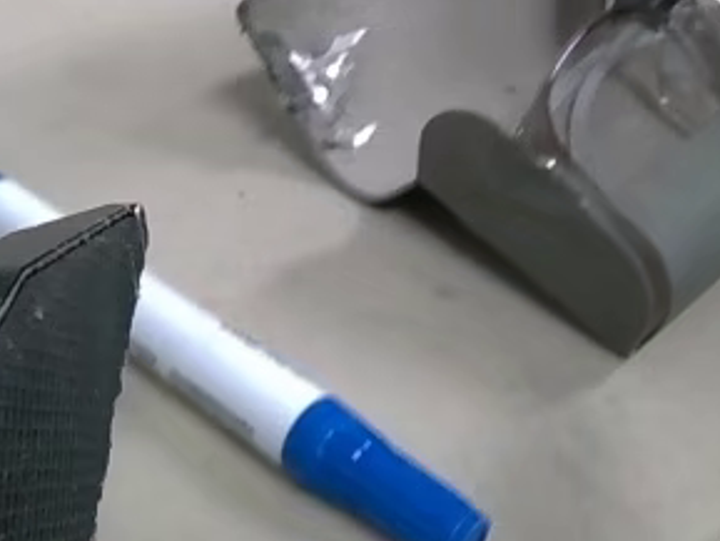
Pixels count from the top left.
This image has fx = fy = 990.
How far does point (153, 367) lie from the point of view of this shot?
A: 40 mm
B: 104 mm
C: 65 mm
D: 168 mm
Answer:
D
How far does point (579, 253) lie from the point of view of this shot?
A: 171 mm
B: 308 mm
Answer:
A
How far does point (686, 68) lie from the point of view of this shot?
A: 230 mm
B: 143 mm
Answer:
A
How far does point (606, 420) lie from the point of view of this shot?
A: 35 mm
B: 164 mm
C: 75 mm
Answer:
B
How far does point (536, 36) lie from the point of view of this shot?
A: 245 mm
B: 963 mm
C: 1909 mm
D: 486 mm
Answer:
A
